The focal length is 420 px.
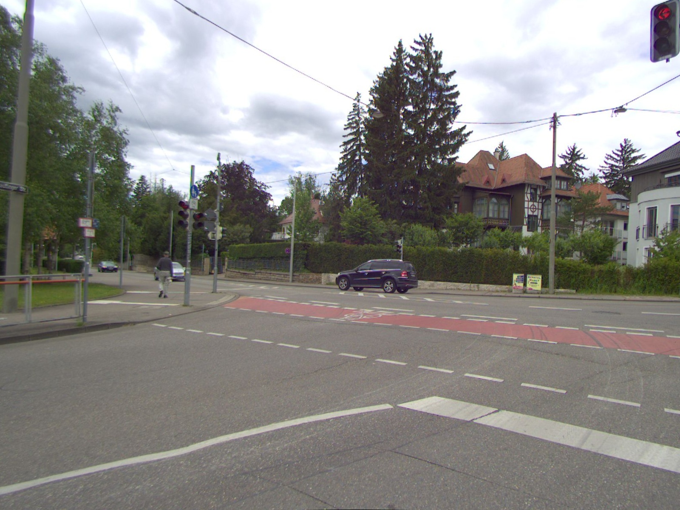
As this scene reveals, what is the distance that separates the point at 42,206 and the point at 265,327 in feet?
57.8

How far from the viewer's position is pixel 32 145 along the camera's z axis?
18161 mm

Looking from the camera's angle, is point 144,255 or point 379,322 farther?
point 144,255

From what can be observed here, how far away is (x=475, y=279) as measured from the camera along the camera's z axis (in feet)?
88.4

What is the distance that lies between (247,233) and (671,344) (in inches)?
2276

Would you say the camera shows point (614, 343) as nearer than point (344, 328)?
Yes

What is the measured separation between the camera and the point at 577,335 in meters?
7.85

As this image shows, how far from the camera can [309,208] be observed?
60277mm

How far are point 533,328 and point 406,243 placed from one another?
26984 millimetres

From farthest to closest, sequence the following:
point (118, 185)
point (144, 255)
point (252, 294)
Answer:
point (144, 255) → point (118, 185) → point (252, 294)

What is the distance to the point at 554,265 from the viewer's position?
24.7m

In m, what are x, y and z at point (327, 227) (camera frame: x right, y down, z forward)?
(-2.08, -4.37, 70.10)

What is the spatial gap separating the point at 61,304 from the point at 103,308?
1654mm

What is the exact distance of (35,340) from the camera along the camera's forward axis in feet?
26.2

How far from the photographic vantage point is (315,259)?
34292mm

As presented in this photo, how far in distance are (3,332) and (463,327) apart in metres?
8.89

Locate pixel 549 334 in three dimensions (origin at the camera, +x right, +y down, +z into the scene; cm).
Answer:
(408, 149, 793)

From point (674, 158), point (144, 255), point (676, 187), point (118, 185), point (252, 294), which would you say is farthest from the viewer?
point (144, 255)

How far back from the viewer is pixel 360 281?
24.6 meters

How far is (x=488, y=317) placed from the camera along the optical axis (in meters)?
10.5

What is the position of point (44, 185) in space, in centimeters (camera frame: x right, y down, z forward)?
(-1212, -275, 1788)

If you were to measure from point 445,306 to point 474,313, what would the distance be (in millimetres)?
1754

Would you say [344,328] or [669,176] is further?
[669,176]
